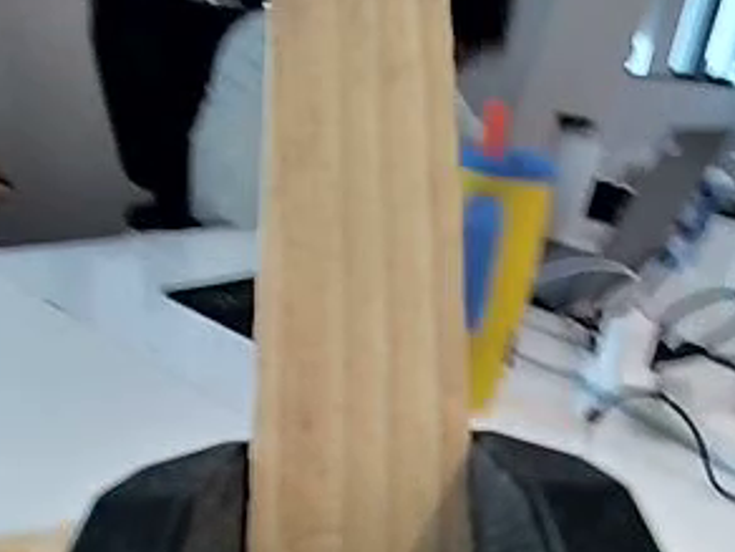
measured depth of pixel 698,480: 61.8 centimeters.
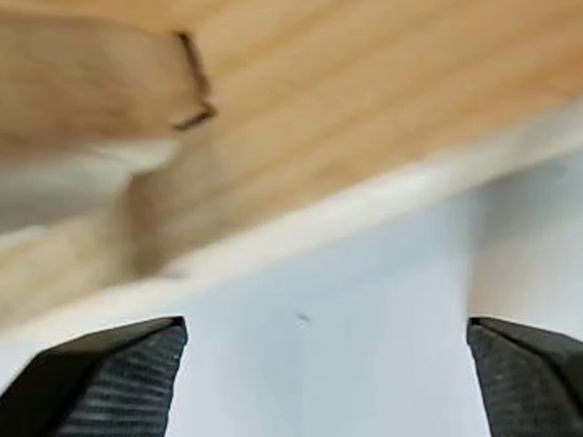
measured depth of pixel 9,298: 11.5 centimeters.
